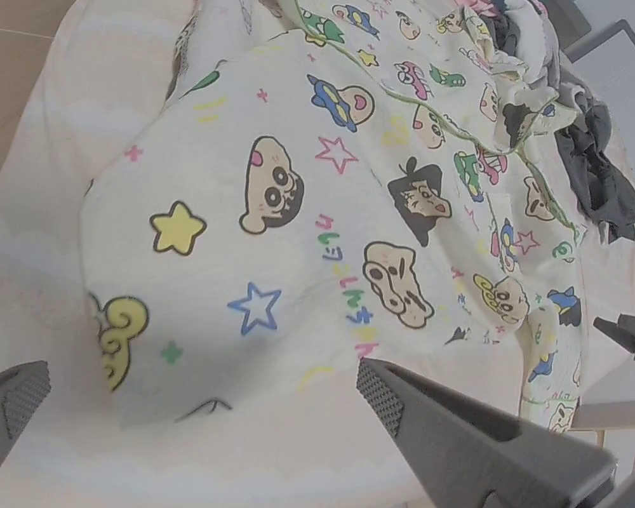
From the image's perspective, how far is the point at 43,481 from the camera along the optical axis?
0.271 ft

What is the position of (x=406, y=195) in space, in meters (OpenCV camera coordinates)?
(0.062, -0.039, 0.234)

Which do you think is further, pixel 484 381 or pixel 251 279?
pixel 484 381

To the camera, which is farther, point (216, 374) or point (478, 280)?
point (478, 280)

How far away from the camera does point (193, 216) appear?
130 millimetres

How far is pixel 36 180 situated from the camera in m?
0.115

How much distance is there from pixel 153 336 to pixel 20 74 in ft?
2.255

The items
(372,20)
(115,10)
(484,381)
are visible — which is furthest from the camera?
(372,20)

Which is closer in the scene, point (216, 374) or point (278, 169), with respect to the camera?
point (216, 374)

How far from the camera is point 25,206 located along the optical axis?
10.9 cm

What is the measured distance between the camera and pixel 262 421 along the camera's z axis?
135 mm

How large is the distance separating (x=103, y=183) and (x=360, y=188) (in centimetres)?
14.0

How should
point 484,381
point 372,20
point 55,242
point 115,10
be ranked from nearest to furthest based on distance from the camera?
point 55,242 → point 115,10 → point 484,381 → point 372,20

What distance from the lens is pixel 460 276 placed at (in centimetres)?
24.9

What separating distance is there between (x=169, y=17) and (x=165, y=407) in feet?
0.726

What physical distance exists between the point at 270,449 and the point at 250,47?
21.7cm

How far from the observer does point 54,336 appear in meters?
0.100

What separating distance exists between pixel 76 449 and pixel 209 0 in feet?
0.799

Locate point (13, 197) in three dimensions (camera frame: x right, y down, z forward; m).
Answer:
(-0.142, -0.023, 0.110)

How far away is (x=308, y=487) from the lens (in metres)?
0.146

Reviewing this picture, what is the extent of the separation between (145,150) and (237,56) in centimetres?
8.3

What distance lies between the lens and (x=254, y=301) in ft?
0.461

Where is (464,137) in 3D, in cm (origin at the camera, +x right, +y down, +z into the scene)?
(15.2, -10.9, 32.2)
